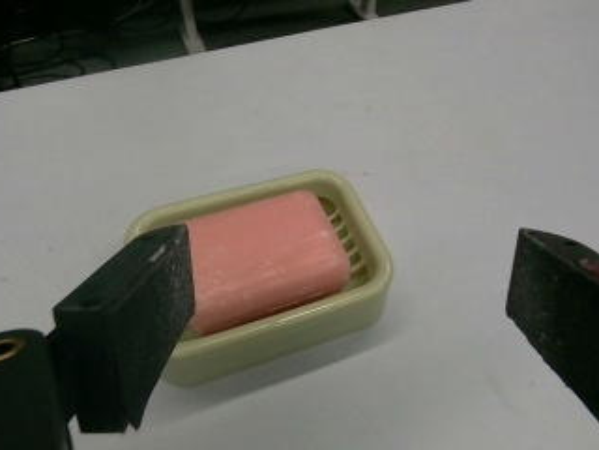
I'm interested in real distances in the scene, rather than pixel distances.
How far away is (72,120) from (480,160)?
29.6cm

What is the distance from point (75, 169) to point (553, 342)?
0.28 meters

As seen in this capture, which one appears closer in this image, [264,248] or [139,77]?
[264,248]

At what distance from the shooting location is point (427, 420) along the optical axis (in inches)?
7.23

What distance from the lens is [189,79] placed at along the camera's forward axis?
1.091 feet

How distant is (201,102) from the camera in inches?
12.43

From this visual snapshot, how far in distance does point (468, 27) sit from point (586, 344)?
1.342 feet

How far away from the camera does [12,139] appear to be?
0.29 m

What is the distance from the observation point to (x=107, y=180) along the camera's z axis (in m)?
0.27

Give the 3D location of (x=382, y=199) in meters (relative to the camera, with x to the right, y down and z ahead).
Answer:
(0.054, -0.016, 0.262)

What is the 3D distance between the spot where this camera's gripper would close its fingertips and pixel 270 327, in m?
0.08

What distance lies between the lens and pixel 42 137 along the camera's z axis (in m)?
0.29

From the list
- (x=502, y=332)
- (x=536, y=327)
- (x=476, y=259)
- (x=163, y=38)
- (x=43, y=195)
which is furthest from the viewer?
(x=163, y=38)

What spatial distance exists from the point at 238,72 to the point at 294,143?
97 millimetres

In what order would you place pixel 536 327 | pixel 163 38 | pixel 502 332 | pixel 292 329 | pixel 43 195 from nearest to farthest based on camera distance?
pixel 536 327 → pixel 292 329 → pixel 502 332 → pixel 43 195 → pixel 163 38

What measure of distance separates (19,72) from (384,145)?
1568 mm

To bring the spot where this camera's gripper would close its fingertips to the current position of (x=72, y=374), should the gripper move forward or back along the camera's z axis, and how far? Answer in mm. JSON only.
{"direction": "back", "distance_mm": 48}

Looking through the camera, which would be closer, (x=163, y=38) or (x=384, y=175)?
(x=384, y=175)

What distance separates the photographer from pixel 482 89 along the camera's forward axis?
0.34 metres

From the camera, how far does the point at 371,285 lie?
0.19 m

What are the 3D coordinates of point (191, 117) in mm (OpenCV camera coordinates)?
(-80, -80, 306)

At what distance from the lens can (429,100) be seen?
32.5 centimetres

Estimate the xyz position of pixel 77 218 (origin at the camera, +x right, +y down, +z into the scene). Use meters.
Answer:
(-0.133, -0.004, 0.247)

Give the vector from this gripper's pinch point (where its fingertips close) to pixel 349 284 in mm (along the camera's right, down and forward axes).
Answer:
(13, 23, 94)

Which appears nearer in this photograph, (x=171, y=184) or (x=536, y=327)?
(x=536, y=327)

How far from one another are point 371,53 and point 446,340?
0.27 meters

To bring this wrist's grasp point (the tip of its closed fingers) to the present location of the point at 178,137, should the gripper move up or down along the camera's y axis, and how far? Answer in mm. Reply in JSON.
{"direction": "up", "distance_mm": 70}
